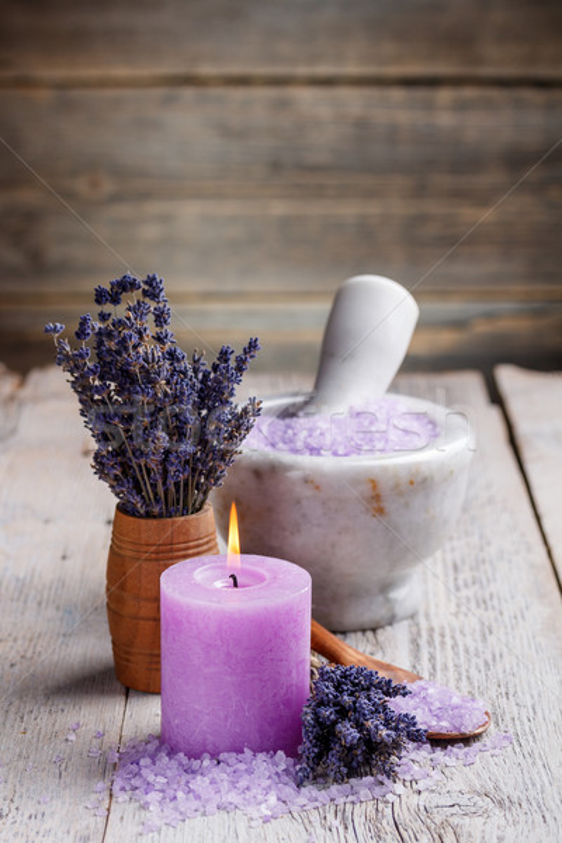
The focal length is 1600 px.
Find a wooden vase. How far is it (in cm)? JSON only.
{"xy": [144, 586], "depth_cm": 79.0}
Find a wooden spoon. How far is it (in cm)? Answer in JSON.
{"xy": [382, 668], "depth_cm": 80.3}
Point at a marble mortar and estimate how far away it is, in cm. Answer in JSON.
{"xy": [354, 516], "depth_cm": 84.1}
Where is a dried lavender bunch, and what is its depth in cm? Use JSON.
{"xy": [155, 401], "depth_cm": 76.5}
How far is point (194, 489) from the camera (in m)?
0.795
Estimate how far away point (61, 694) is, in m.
0.793
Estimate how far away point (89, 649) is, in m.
0.845
